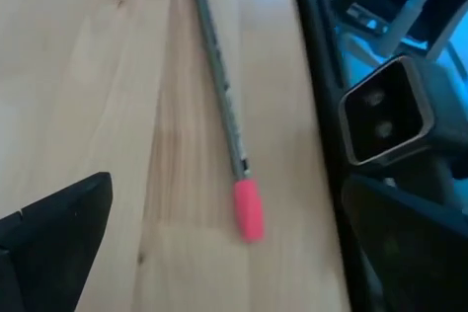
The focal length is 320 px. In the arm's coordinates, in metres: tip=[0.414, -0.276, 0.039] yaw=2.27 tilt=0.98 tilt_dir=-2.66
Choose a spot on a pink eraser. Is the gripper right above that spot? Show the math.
Pink eraser: at (249, 211)
Where the gripper would land: (193, 226)
Offset right in the image ≈ 0.022 m
Offset up in the image ≈ 0.006 m
Image right, in the arm's axes = (cos(yaw), sin(yaw)) = (cos(2.27), sin(2.27)) = (-0.644, 0.765)
Image up, in the arm's axes = (-sin(yaw), cos(yaw)) = (-0.765, -0.644)
Move = offset right × image right + offset up × image up = 0.022 × (-0.644, 0.765) + 0.006 × (-0.765, -0.644) = (-0.019, 0.013) m
Target = tip + move = (0.414, -0.276) + (-0.019, 0.013) = (0.395, -0.263) m
Length of the move = √((-0.019)² + 0.013²) = 0.023 m
Lined up (within 0.02 m)? 0.023 ≥ 0.02, so no
